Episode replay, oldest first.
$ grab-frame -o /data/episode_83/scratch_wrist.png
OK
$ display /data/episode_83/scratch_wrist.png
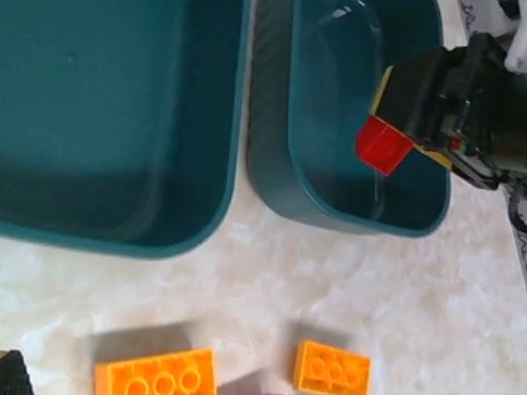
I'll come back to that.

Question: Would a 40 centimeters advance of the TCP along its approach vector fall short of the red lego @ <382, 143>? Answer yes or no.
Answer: No

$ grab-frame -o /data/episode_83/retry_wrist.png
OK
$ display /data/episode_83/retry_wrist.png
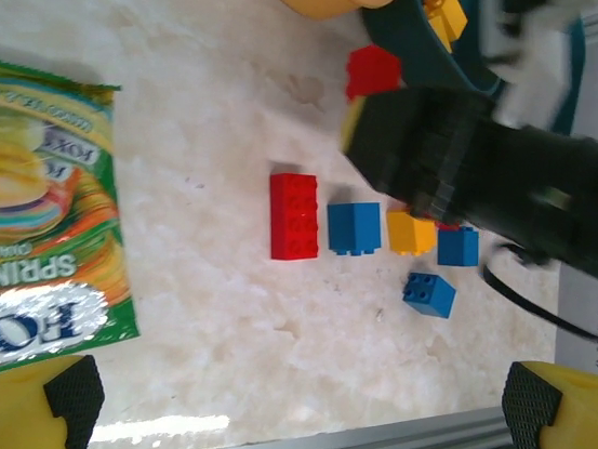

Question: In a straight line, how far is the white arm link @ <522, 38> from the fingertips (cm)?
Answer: 19.4 centimeters

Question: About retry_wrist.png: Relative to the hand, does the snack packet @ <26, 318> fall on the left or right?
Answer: Left

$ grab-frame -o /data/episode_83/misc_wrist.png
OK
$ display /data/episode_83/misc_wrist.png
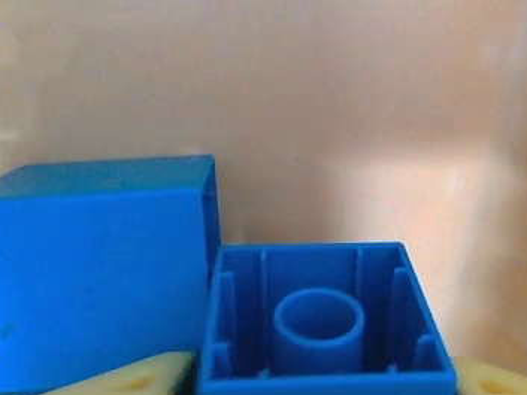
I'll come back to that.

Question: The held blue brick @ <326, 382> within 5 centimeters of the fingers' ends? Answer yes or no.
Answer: Yes

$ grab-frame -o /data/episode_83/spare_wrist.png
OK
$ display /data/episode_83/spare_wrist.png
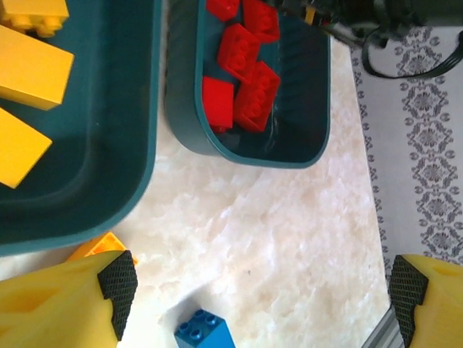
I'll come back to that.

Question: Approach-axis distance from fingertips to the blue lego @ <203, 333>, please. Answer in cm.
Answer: 10.1 centimeters

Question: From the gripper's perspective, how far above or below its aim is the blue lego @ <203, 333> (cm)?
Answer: 17.5 centimeters down

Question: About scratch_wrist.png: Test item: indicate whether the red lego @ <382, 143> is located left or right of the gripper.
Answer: Right

